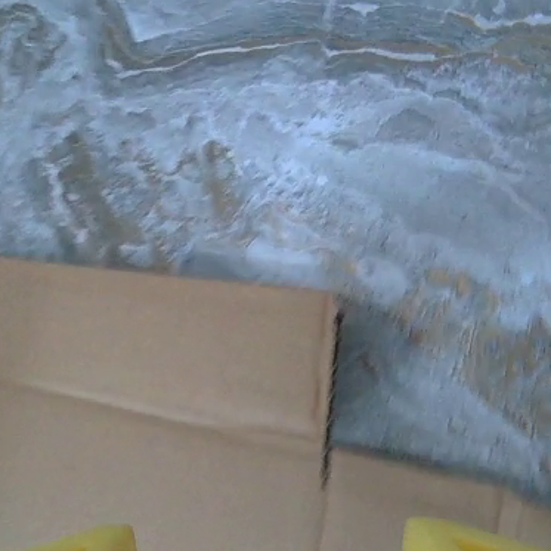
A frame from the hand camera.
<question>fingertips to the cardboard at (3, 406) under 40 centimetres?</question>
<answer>yes</answer>
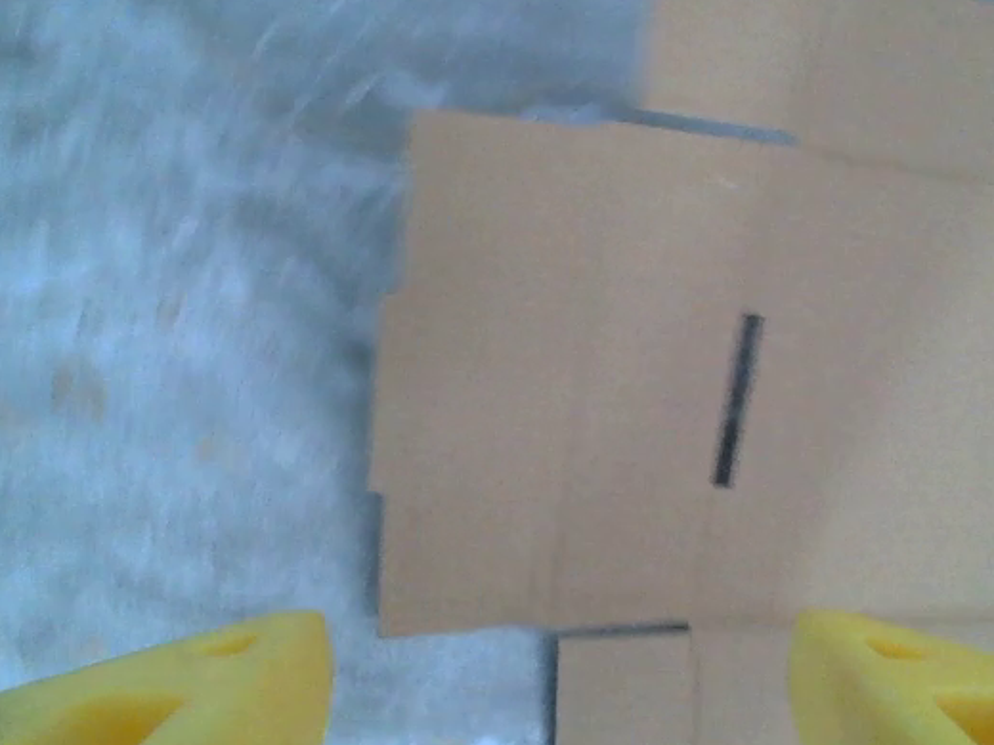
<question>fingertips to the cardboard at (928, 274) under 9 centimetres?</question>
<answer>no</answer>
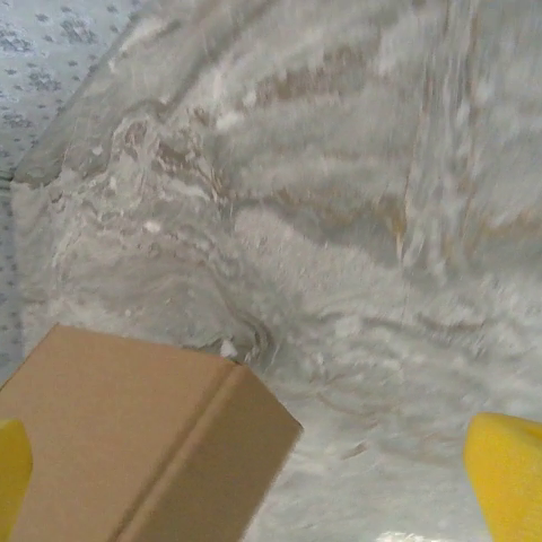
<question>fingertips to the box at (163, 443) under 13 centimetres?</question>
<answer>yes</answer>
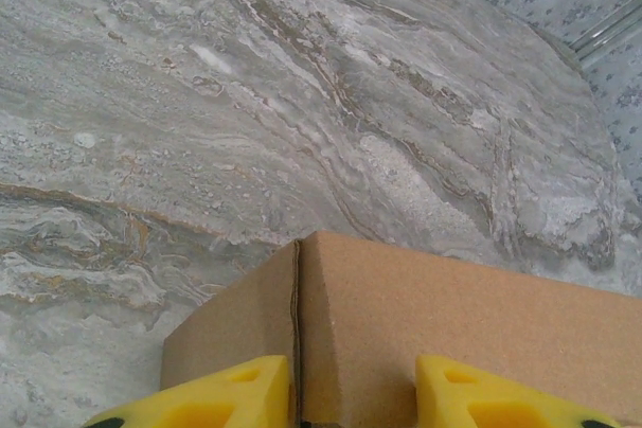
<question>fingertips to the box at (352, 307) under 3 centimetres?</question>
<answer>yes</answer>
